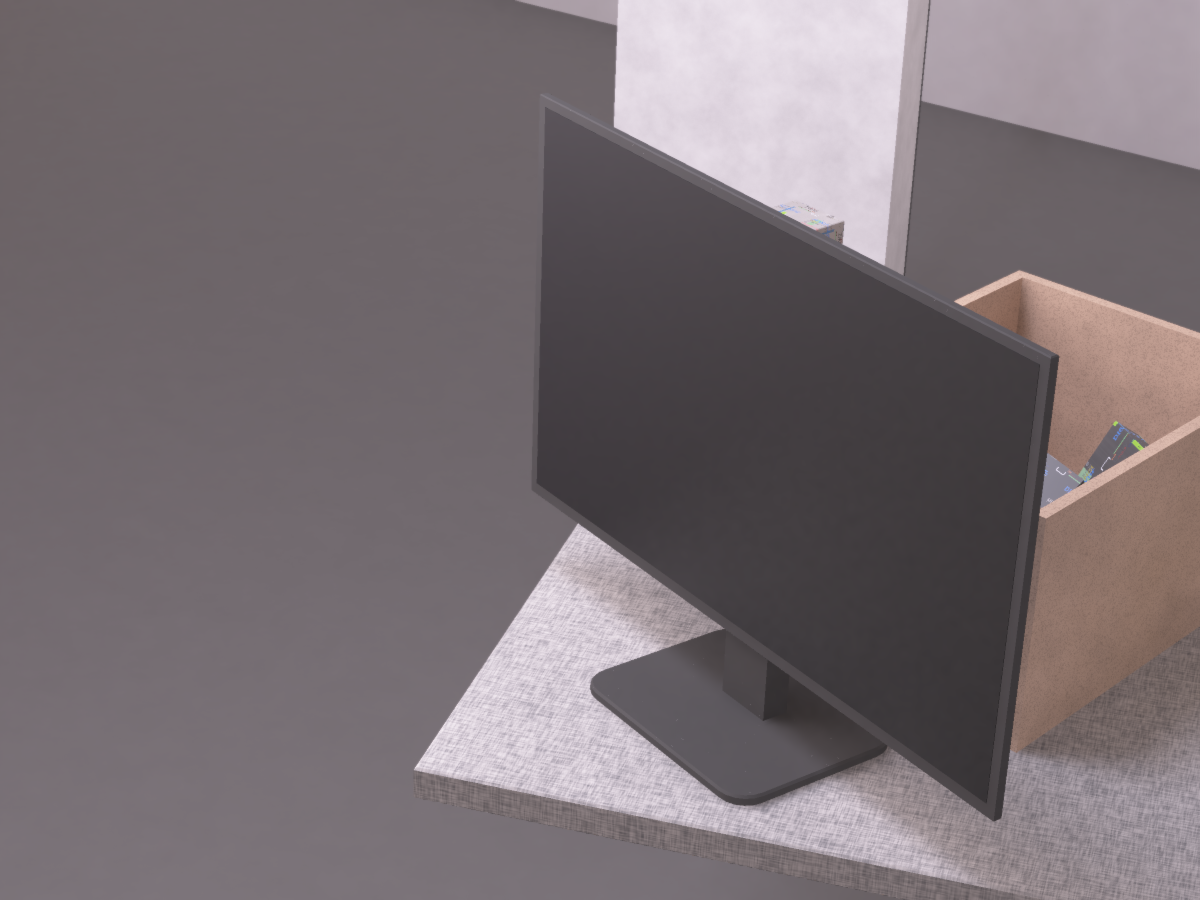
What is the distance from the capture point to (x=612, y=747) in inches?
82.05

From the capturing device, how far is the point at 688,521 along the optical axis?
210.9 centimetres

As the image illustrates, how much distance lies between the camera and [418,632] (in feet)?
12.118

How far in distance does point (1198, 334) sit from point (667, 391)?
0.544m

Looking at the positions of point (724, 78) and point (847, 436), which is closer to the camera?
point (847, 436)

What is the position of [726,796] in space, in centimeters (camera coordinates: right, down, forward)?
(10.0, 27.4, 201.6)

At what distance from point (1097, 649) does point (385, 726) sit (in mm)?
1522

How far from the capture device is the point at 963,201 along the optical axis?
5283 millimetres

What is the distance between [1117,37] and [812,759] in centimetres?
374.0

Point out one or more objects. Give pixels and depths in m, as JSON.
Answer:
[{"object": "monitor", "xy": [785, 473], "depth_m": 1.980}]

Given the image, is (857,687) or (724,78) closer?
(857,687)

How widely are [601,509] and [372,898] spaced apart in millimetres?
1080

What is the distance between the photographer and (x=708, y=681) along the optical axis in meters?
2.160

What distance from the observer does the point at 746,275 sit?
1959mm

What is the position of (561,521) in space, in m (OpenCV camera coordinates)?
(-0.061, 0.112, 4.004)

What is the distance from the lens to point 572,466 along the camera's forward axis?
2240 millimetres

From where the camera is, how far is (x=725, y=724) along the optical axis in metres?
2.102

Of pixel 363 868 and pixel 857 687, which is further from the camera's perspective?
pixel 363 868
